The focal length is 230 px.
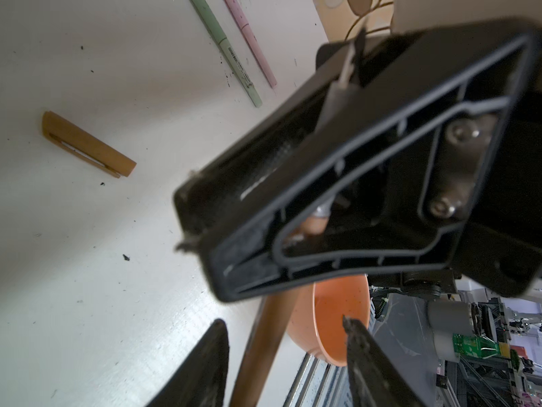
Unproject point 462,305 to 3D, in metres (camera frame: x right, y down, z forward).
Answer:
(0.530, 0.263, 0.584)

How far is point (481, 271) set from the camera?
0.068 m

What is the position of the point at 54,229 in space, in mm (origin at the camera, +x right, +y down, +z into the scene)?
(-143, 16, 163)

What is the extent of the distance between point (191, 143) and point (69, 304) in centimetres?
15.0

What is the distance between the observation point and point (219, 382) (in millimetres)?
84

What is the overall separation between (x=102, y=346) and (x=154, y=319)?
3.3 cm

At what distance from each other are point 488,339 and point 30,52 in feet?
3.207

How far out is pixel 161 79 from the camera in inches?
8.97

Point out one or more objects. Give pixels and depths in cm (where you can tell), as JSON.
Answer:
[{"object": "pink pen", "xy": [250, 42], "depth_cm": 31.4}, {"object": "brown cap", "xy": [86, 144], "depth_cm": 17.4}, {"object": "green pen", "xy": [225, 53], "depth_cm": 28.2}, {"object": "tan-brown pen", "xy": [263, 345]}]

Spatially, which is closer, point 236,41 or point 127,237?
point 127,237

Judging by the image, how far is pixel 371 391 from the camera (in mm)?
67

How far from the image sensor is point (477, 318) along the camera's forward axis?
570 mm

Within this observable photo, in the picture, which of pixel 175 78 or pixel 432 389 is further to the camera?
pixel 432 389

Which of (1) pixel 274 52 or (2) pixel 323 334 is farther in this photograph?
(1) pixel 274 52

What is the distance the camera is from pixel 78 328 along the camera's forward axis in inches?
6.39

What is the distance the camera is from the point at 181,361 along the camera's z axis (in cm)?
19.9

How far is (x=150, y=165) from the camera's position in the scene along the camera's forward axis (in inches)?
8.22
